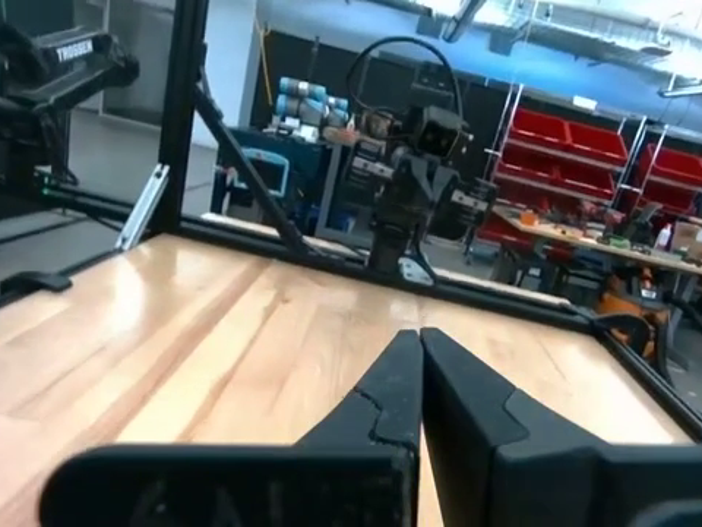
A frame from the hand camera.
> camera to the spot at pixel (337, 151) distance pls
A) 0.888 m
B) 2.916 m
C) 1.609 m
B
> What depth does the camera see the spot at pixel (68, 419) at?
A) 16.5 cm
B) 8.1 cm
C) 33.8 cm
C
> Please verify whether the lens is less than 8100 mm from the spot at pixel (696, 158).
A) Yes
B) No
A
